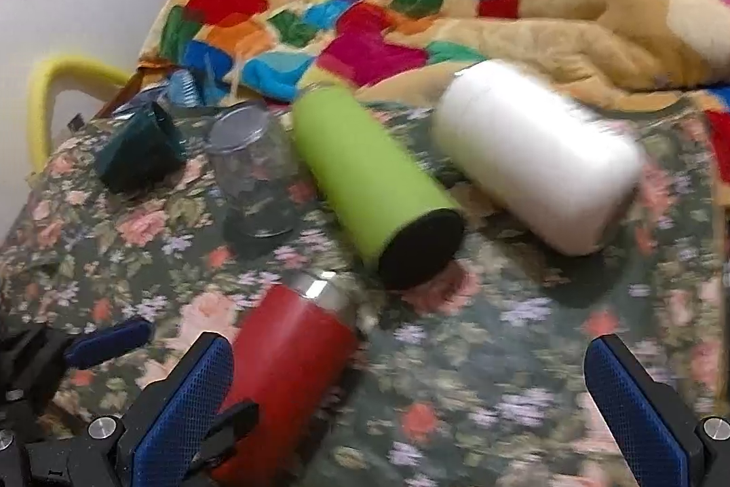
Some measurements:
(1) Suppose the image is rotated 180 degrees. Which of the dark teal cup near x=136, y=153 or the red cup near x=288, y=371 would end up nearer the bottom edge?
Solution: the dark teal cup
(2) If you stood behind the lens, would the white bottle near x=536, y=160 be on your right compared to the green bottle near x=373, y=194?
Solution: yes
(3) With zero at the image's left edge, would a horizontal ruler reading at the white bottle near x=536, y=160 exceed one at the red cup near x=288, y=371?
Solution: yes
(4) Which word wrongly describes where the green bottle near x=373, y=194 is relative to the dark teal cup near x=136, y=153, left or right?
Solution: left
(5) In the camera view, does sliding the dark teal cup near x=136, y=153 away from the red cup near x=288, y=371 mean moving it left or right?
Solution: left
